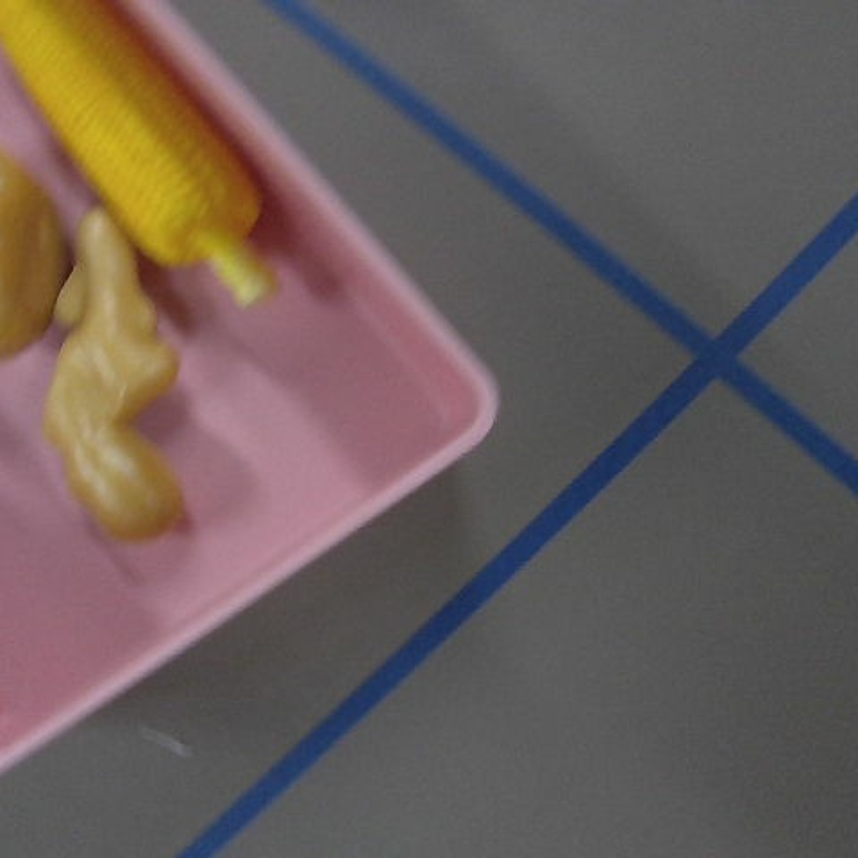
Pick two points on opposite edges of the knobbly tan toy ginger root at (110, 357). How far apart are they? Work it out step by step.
Real size ≈ 12.0 cm
Edges: (106, 213), (115, 534)
Apparent size = √((115 - 106)² + (534 - 213)²) = 321 px
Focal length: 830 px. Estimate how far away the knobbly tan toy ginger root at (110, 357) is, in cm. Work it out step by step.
Depth = focal length · real size / apparent size = 830 · 12.0 / 321 = 31.0 cm
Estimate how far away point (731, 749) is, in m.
0.296
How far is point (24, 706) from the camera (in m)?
0.327
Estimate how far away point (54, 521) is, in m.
0.331
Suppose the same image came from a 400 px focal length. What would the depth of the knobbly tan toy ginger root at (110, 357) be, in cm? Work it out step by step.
Depth = focal length · real size / apparent size = 400 · 12.0 / 321 = 15.0 cm
